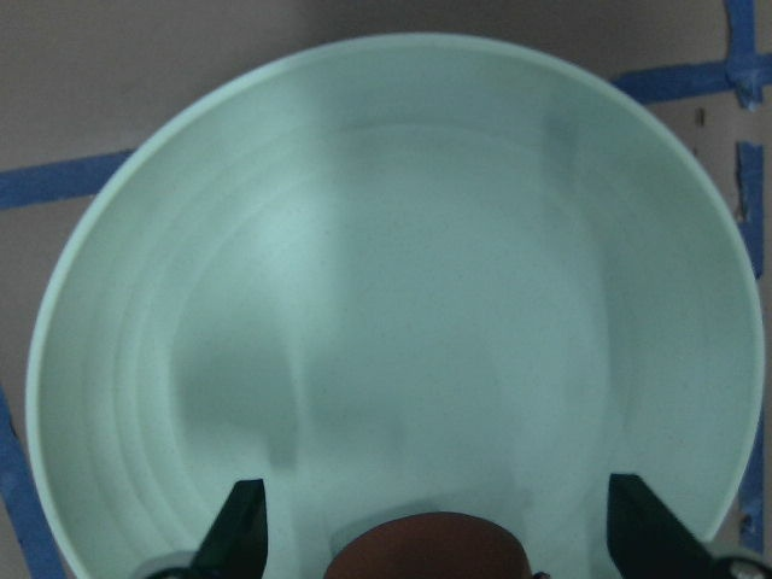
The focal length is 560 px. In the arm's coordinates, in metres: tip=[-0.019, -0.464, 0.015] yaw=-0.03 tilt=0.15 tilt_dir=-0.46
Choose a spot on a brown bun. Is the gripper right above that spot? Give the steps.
Brown bun: pixel (427, 551)
Where the gripper would land: (419, 460)
Offset right in the picture ≈ -0.001 m
Offset up in the picture ≈ -0.020 m
Picture right, in the arm's axes = (cos(yaw), sin(yaw)) = (cos(-0.03), sin(-0.03)) = (1.000, -0.030)
Picture up, in the arm's axes = (-sin(yaw), cos(yaw)) = (0.030, 1.000)
Move = offset right × picture right + offset up × picture up = -0.001 × (1.000, -0.030) + (-0.020) × (0.030, 1.000) = (-0.002, -0.020) m
Goal = tip + move = (-0.019, -0.464) + (-0.002, -0.020) = (-0.021, -0.484) m
Distance to move = √((-0.002)² + (-0.020)²) = 0.02010 m
Lined up (within 0.02 m)? 0.02010 ≥ 0.02, so no
